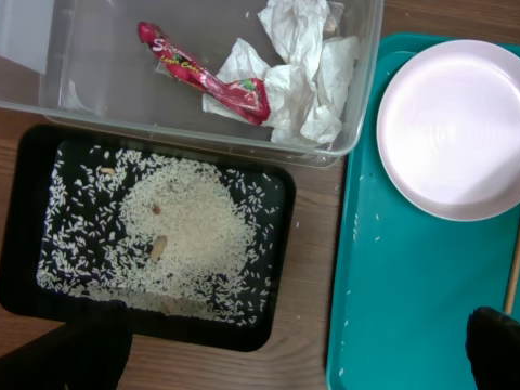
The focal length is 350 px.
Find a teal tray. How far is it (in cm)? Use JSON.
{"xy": [419, 275], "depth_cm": 38.5}
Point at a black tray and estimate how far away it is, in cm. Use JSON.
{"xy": [26, 299], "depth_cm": 37.0}
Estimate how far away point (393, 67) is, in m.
0.38
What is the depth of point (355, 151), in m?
0.38
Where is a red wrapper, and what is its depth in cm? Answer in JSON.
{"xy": [241, 93], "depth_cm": 34.2}
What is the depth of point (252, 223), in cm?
37.9
